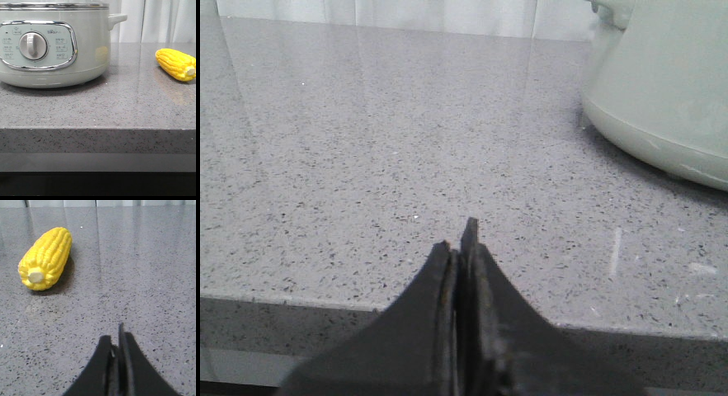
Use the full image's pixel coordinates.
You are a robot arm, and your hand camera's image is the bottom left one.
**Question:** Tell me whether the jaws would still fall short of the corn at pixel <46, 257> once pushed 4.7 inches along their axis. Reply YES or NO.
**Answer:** YES

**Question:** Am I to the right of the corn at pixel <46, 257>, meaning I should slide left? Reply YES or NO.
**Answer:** YES

